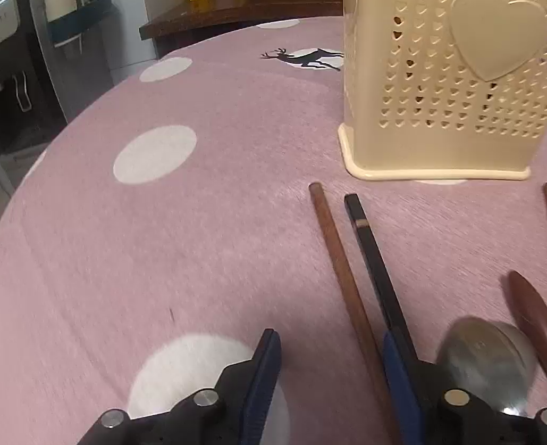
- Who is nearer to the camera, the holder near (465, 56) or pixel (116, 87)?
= holder near (465, 56)
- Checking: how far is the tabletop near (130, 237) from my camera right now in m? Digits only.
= 0.178
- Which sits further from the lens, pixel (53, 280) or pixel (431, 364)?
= pixel (53, 280)
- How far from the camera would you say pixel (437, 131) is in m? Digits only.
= 0.158
